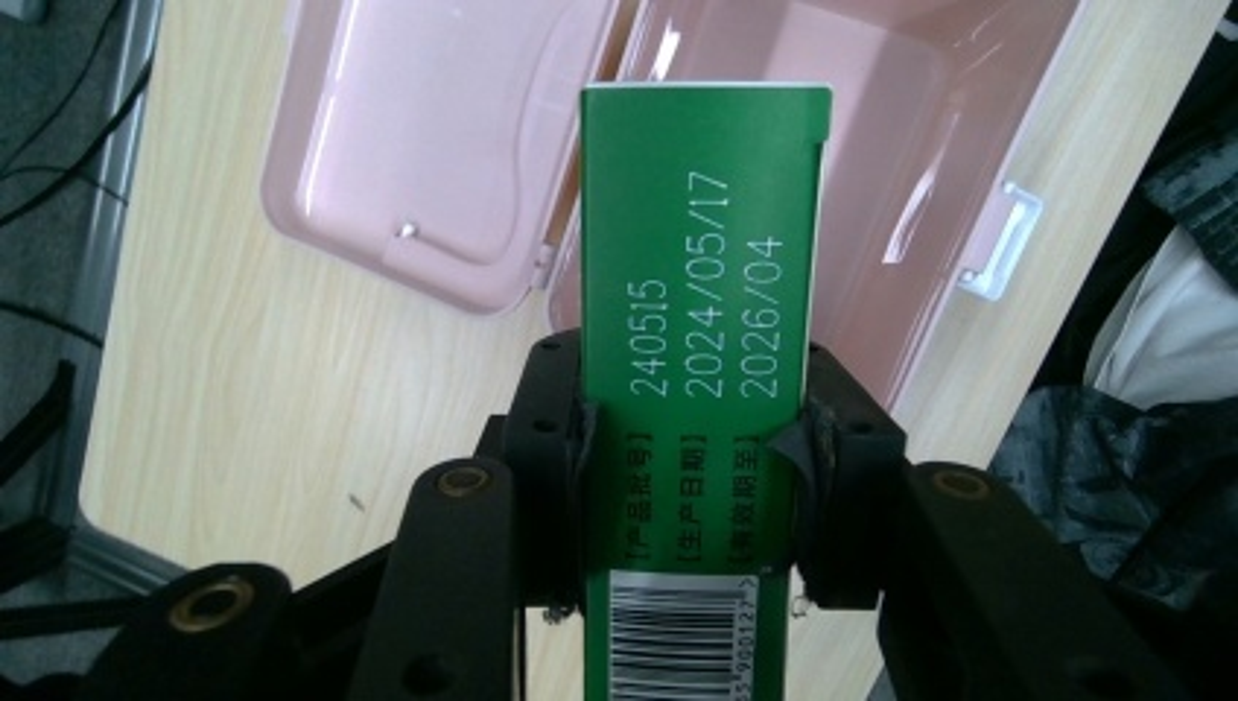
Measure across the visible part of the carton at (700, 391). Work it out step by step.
Actual span ≈ 3.0 cm
Endpoints: (583, 390), (808, 392)
Span in the image = √((808 − 583)² + (392 − 390)²) = 225 px
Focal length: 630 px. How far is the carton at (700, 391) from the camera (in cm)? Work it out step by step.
Depth = focal length × actual span ÷ span in the image = 630 × 3.0 ÷ 225 = 8.4 cm
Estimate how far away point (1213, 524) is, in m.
0.376
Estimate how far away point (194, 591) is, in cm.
5.8
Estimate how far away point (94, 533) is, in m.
1.266
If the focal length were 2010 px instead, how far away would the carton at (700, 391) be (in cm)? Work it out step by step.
Depth = focal length × actual span ÷ span in the image = 2010 × 3.0 ÷ 225 = 26.8 cm
